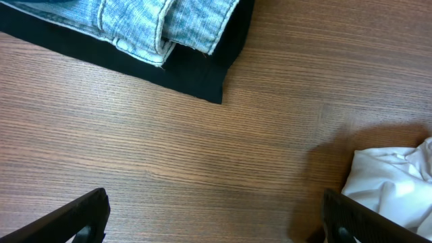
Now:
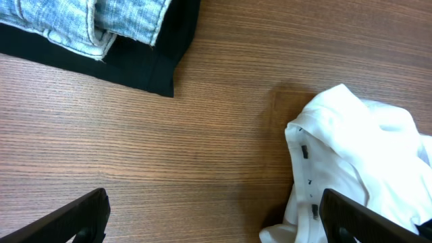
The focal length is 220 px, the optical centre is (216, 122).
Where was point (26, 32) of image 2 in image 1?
[98, 40]
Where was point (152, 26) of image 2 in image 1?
[212, 37]
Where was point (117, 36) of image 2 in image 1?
[176, 45]
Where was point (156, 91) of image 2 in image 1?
[205, 97]
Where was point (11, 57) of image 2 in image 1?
[81, 62]
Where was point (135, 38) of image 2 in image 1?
[194, 47]
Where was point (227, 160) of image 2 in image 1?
[268, 170]
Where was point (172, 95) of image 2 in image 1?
[220, 102]
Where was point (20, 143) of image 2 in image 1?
[81, 138]
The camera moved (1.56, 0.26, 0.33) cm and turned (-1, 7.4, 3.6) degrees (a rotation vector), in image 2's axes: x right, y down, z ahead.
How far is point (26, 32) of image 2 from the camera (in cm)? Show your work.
Same point in image 1: (98, 40)
Lens distortion: small
Without the rotation = (98, 40) rotated by (1, -7.4, -3.6) degrees = (52, 38)
Parallax in x = 52 - 26 = 26 px
Pixels from centre = 52 - 216 = -164 px
Depth = (focal length × move right - pixels from centre × move ahead) / parallax = (220 × 1.56 - (-164) × 0.33) / 26 = (343.2 - (-54.12)) / 26 = 397.32 / 26 = 15.3 cm
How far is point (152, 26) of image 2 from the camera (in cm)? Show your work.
Same point in image 1: (212, 37)
Lens distortion: small
Without the rotation = (212, 37) rotated by (1, -7.4, -3.6) degrees = (178, 33)
Parallax in x = 178 - 152 = 26 px
Pixels from centre = 178 - 216 = -38 px
Depth = (focal length × move right - pixels from centre × move ahead) / parallax = (220 × 1.56 - (-38) × 0.33) / 26 = (343.2 - (-12.54)) / 26 = 355.74 / 26 = 13.7 cm
